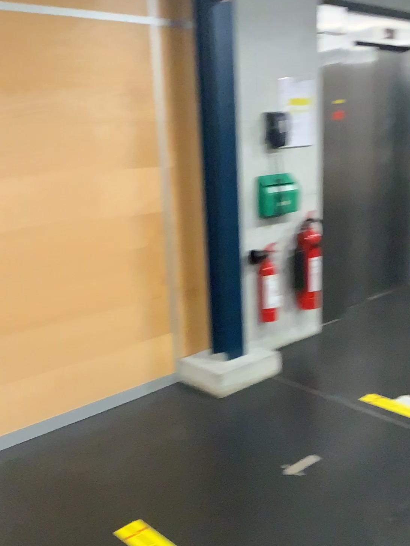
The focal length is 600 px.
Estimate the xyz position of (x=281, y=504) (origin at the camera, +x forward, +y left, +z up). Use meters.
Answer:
(2.41, -0.31, -0.95)

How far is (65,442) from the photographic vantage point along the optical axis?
3.05 m

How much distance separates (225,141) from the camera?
11.7 ft

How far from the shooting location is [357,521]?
7.48ft

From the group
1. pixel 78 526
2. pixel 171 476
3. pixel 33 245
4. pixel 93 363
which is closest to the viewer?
pixel 78 526

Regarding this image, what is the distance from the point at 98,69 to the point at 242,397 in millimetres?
1939

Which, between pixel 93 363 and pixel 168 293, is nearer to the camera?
pixel 93 363

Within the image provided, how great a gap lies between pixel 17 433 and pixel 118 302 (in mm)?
868

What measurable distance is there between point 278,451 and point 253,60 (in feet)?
7.52

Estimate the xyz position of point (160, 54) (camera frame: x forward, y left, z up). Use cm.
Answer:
(324, 23, 116)

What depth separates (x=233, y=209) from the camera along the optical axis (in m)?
3.67

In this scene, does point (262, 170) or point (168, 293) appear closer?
point (168, 293)

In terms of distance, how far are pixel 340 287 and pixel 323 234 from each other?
491 millimetres

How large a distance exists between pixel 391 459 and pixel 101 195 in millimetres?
1959

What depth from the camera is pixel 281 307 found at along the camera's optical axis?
4.16 meters

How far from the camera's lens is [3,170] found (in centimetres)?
282

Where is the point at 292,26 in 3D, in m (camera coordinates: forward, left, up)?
(3.78, -0.55, 1.54)

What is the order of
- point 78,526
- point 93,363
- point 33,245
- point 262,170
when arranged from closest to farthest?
point 78,526
point 33,245
point 93,363
point 262,170

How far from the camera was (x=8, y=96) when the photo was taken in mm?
2797

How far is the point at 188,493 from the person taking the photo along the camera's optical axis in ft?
8.29

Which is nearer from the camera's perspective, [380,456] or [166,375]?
[380,456]

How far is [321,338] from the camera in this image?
13.9 ft

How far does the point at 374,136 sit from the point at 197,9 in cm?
177
